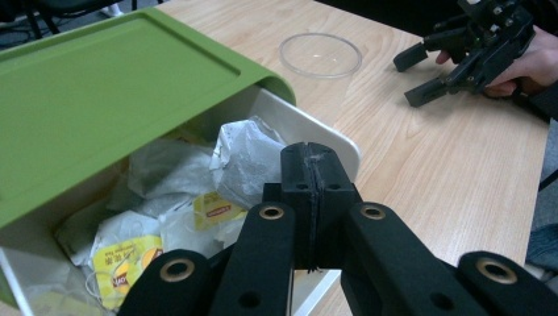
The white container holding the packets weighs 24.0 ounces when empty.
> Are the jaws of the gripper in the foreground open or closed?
The jaws of the foreground gripper are closed.
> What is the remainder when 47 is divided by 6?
The remainder is 5.
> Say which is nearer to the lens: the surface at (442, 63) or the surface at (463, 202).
That's the surface at (463, 202).
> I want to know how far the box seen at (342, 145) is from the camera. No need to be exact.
6 in.
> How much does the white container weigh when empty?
The white container weighs 24.0 ounces when empty.
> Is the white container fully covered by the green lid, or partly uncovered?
The white container is partly uncovered, with packets showing inside.
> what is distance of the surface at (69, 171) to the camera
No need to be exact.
Roughly 4 in from the viewpoint.
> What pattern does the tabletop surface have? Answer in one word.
Woodgrain
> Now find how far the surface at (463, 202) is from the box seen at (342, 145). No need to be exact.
approx 7 in
